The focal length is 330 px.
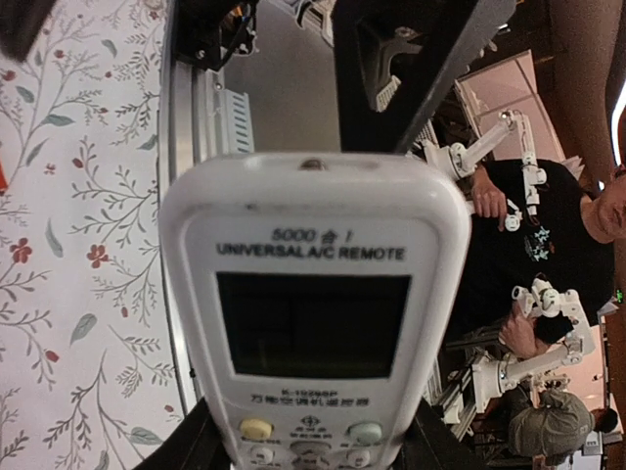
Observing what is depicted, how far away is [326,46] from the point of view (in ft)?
2.153

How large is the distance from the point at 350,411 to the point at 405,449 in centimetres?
2.9

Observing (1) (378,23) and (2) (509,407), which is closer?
(1) (378,23)

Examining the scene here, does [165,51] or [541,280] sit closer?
[165,51]

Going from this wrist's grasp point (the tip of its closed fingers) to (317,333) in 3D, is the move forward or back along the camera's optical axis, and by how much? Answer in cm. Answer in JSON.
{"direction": "back", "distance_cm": 3.8}

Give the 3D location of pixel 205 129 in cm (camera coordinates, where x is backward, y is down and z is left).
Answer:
(-34.4, -11.0, 11.5)

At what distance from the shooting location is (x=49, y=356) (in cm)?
17.4

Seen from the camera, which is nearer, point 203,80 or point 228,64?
point 203,80

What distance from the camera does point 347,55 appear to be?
102mm

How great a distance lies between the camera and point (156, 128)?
0.296 meters

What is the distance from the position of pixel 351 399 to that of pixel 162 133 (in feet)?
1.027

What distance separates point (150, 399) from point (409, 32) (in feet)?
0.951

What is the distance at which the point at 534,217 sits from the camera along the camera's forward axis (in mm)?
732

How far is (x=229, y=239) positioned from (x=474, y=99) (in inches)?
143.44

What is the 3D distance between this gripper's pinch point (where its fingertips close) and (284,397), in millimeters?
36

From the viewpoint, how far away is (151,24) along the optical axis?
0.314 m

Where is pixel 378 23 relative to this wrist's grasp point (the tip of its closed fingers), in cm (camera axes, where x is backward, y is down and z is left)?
(-1.0, -12.7, -2.4)

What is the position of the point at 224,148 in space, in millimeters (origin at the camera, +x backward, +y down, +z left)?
(-360, -92, 96)

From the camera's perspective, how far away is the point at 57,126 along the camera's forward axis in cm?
21.6

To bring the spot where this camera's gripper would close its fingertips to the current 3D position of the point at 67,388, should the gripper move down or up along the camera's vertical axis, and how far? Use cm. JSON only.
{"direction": "down", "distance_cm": 6.0}

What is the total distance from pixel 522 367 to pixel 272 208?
100.1 cm

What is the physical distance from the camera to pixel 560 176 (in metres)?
0.722

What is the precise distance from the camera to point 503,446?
2298mm

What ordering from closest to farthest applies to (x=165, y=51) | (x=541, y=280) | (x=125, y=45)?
(x=125, y=45) < (x=165, y=51) < (x=541, y=280)

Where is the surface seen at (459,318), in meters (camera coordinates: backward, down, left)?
(-0.898, 0.262, -0.441)

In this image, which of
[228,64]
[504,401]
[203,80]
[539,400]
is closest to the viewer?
[203,80]

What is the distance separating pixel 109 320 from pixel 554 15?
5319 millimetres
